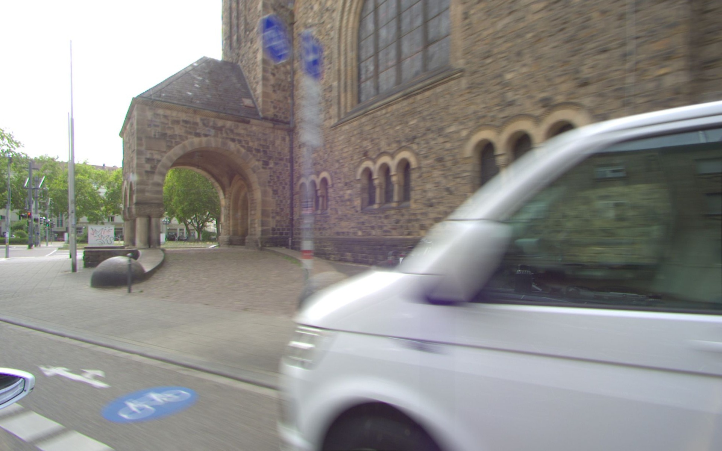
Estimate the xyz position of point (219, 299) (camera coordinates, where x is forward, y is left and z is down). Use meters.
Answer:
(8.23, 3.17, 1.43)

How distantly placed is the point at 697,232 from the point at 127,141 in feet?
74.4

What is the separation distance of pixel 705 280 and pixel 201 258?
1532cm

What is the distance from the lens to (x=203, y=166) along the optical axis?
2248cm

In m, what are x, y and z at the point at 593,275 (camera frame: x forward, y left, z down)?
(2.61, -1.64, 0.29)

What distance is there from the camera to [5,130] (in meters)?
76.5

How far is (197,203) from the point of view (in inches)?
2504

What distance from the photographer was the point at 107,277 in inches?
385

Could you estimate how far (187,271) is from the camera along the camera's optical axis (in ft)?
38.6

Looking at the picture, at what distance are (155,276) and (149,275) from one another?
0.57 feet

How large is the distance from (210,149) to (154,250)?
5460 millimetres

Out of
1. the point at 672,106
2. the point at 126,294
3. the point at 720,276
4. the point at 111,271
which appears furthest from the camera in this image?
the point at 111,271

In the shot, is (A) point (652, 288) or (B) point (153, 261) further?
(B) point (153, 261)

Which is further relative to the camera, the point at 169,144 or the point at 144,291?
the point at 169,144

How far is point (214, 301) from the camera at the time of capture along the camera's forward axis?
7992mm

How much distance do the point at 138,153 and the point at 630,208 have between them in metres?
17.8

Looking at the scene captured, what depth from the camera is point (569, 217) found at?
1291 millimetres

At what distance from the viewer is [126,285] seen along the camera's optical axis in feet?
32.4

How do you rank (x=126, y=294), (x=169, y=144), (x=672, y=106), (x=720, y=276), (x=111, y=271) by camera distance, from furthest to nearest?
1. (x=169, y=144)
2. (x=111, y=271)
3. (x=126, y=294)
4. (x=720, y=276)
5. (x=672, y=106)

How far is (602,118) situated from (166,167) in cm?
1758

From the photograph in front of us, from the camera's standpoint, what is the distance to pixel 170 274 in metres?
11.2

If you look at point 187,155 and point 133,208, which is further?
point 187,155

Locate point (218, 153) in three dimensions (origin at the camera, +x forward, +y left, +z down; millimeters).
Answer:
(19291, 7463, -3947)
